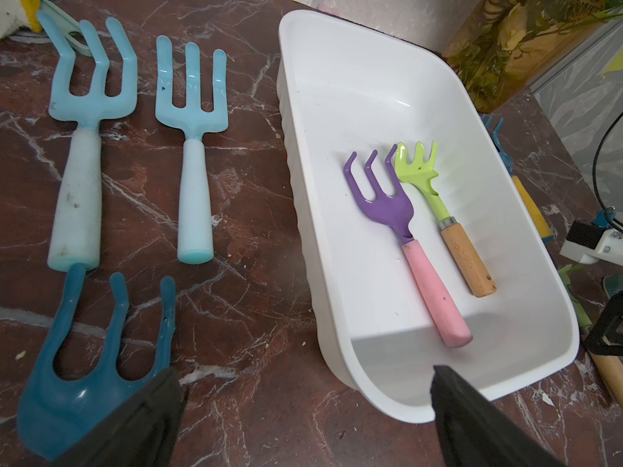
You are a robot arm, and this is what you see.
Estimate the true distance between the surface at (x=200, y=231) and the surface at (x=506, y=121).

Approximately 615 mm

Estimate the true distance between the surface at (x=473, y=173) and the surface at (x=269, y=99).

Approximately 261 mm

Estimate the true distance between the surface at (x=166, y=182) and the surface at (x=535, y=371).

Approximately 321 mm

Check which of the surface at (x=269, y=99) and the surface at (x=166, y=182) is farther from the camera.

The surface at (x=269, y=99)

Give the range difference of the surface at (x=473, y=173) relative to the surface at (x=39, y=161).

Approximately 135 mm

